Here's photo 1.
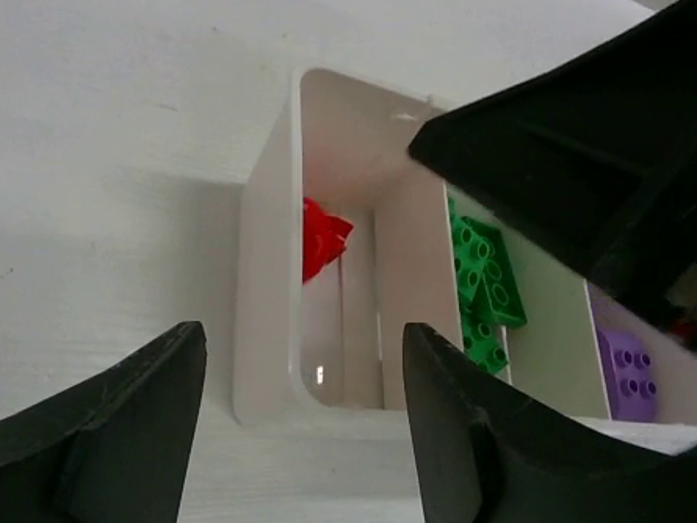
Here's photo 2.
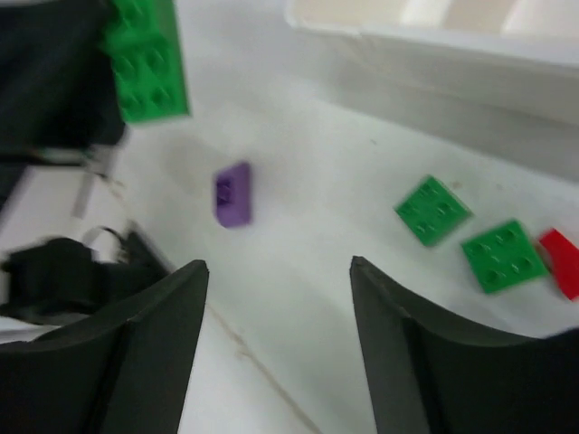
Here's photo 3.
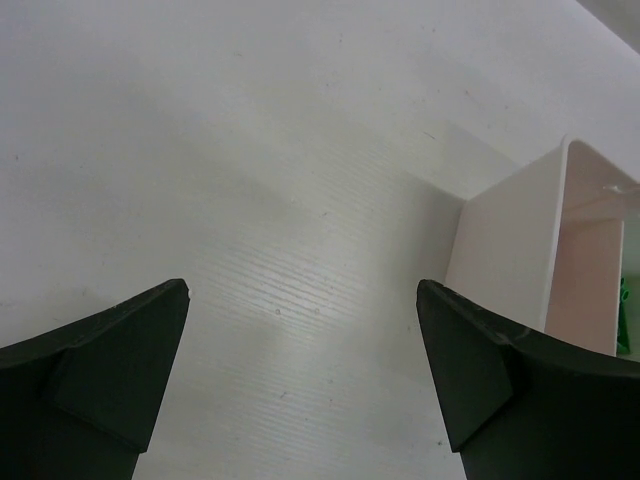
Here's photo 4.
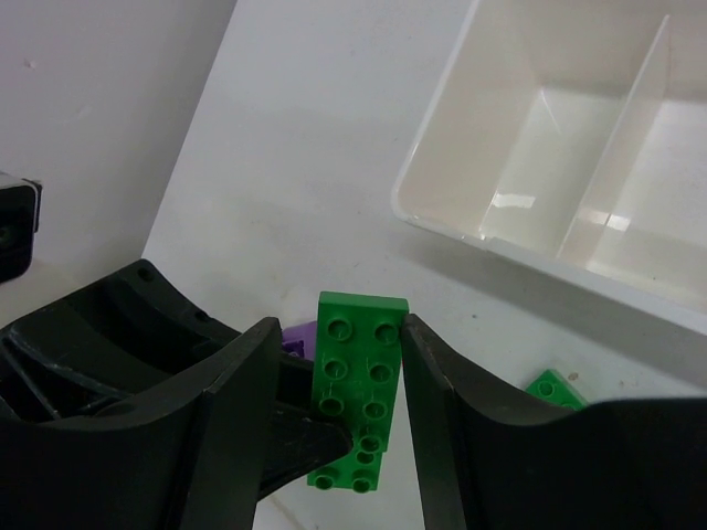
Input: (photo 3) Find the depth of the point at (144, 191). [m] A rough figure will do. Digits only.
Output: 0.21
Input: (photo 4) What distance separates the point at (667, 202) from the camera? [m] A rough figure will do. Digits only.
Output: 0.24
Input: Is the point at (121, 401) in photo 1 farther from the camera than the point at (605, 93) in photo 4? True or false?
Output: False.
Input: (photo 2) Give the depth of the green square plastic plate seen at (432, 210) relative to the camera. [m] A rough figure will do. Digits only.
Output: 0.21
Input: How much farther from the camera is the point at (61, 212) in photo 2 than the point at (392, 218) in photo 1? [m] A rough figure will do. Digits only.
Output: 0.33
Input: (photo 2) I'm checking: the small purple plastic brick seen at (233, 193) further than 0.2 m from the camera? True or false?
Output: True.
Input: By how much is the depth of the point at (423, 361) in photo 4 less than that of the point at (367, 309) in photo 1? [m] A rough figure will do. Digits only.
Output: 0.22
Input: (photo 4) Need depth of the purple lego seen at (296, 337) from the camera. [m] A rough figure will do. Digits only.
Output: 0.36
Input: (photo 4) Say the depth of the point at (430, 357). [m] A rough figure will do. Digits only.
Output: 0.10
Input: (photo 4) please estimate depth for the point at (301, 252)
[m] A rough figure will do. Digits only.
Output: 0.41
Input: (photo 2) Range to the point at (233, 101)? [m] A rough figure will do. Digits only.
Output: 0.38
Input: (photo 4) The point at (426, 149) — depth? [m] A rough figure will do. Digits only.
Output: 0.24
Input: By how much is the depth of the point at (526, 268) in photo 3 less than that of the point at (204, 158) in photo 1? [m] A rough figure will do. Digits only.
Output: 0.11
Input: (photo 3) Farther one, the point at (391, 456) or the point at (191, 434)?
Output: point at (391, 456)
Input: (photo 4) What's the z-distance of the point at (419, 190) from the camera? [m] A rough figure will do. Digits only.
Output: 0.25
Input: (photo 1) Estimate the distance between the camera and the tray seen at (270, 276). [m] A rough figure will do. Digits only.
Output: 0.23
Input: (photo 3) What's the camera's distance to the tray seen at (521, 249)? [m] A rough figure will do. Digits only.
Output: 0.21
